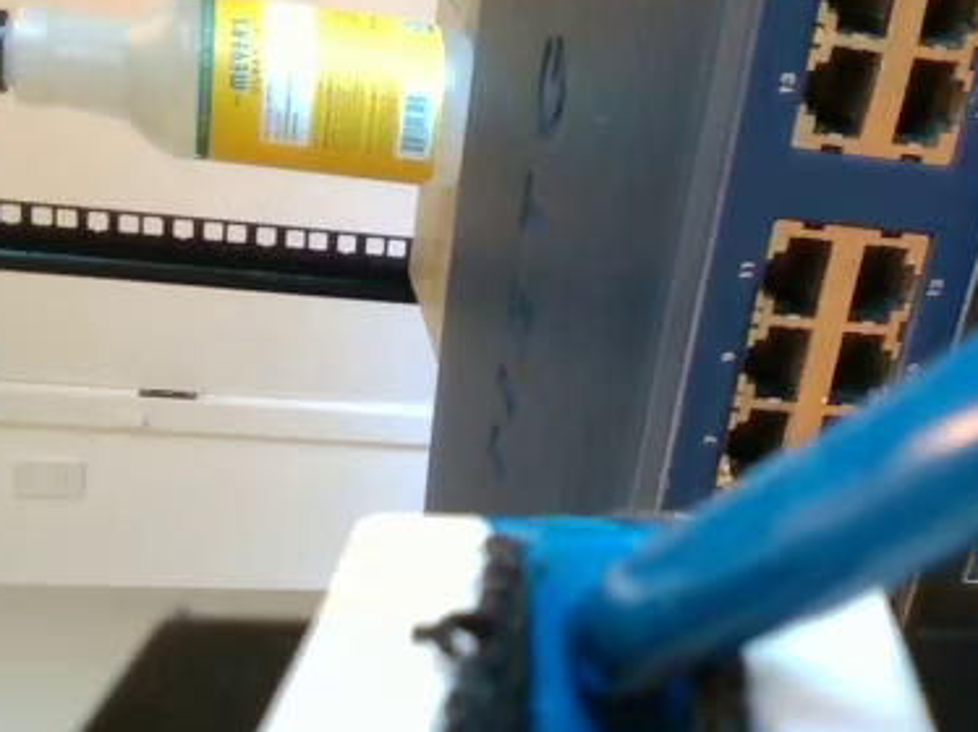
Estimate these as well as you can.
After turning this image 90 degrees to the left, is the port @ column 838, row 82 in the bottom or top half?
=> top
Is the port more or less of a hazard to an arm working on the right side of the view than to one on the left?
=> more
